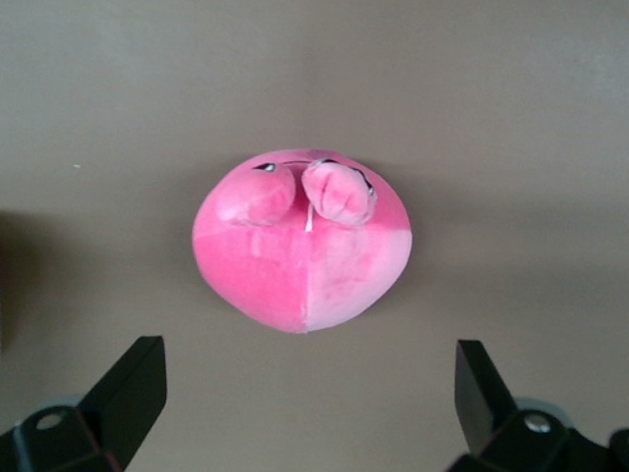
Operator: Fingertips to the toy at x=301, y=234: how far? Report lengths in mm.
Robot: 201 mm.
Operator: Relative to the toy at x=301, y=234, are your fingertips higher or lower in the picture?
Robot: Lower.
